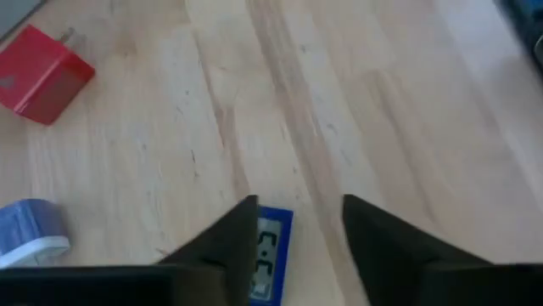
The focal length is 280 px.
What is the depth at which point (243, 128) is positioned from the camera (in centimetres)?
23.8

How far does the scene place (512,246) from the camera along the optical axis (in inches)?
8.06

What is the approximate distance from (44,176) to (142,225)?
10.0 centimetres

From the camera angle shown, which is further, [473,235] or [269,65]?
[269,65]

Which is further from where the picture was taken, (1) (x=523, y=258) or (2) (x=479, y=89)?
(2) (x=479, y=89)

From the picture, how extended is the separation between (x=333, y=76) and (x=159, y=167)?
6.76 inches

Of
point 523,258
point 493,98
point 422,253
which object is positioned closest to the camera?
point 422,253

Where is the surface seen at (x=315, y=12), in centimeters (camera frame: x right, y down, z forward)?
(4.1, -14.2, 27.0)

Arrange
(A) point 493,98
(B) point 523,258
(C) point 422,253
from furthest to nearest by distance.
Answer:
(A) point 493,98
(B) point 523,258
(C) point 422,253

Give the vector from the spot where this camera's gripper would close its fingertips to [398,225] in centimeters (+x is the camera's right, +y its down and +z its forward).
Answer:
(2.5, 0.0, -3.2)

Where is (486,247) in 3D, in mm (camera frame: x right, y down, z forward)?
(160, 69, 205)

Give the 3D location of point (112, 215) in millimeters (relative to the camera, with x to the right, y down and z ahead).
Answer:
(-131, 48, 221)

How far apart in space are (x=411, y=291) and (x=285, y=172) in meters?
0.166

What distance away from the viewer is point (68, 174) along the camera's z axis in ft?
0.761

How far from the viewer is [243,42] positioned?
0.263 meters

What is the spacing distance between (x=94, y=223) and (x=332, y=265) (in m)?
0.191

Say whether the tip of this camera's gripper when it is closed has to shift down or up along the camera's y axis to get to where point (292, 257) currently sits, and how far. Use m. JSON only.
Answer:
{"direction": "down", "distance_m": 0.057}

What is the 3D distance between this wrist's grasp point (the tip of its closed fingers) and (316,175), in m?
0.117

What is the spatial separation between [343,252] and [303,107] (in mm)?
123

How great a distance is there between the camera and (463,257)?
0.202ft

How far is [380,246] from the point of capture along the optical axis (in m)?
0.075

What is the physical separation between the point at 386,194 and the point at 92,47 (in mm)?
306

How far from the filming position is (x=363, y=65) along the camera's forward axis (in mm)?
251

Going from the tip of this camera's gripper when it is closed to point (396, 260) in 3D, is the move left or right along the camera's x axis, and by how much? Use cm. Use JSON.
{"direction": "right", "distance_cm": 2.0}

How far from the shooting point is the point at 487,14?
0.859ft

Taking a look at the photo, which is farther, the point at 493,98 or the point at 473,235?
the point at 493,98

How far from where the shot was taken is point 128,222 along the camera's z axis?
0.219 metres
